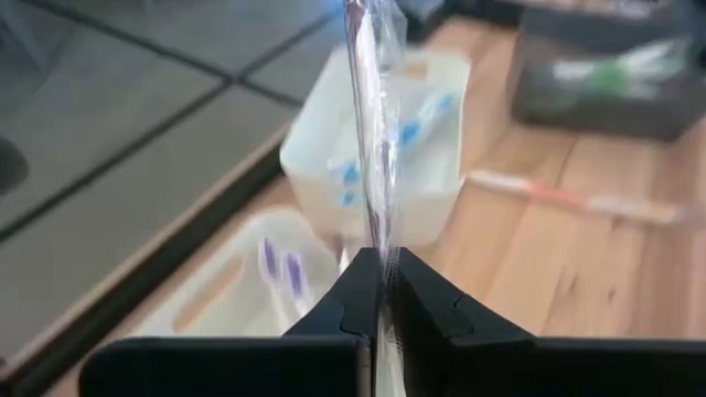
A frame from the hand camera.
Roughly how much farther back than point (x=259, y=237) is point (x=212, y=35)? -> 224 centimetres.
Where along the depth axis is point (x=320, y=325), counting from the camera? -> 6 centimetres.
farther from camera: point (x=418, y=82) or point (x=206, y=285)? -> Point (x=418, y=82).
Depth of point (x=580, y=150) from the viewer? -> 38 centimetres.
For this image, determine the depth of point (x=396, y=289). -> 9 centimetres.
